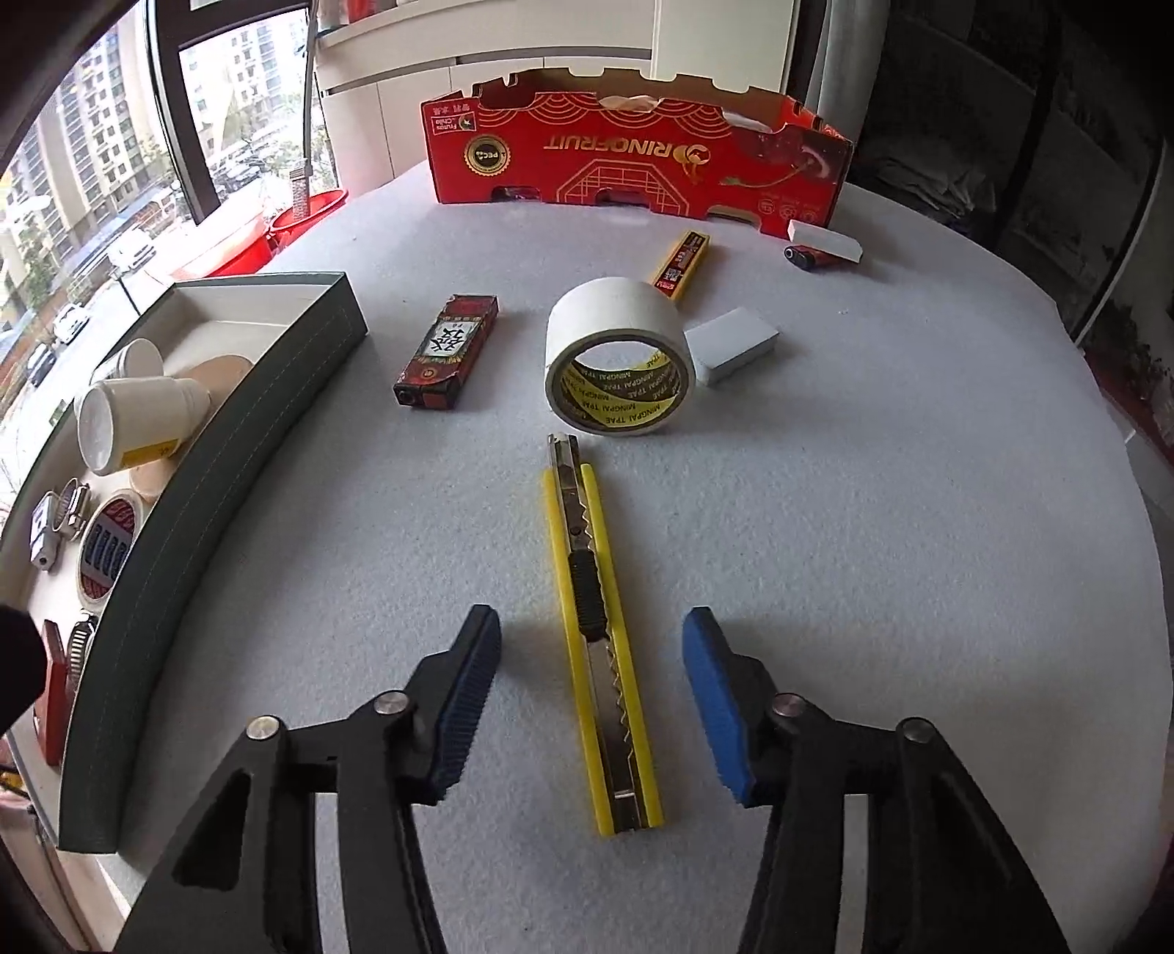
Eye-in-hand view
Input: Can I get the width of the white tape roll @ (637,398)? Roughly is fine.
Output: 4 centimetres.
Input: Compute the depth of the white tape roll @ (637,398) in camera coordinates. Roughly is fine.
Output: 16 centimetres.
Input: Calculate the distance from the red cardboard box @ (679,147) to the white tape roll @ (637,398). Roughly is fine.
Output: 20 centimetres.
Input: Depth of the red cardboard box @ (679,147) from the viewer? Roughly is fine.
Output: 22 centimetres.
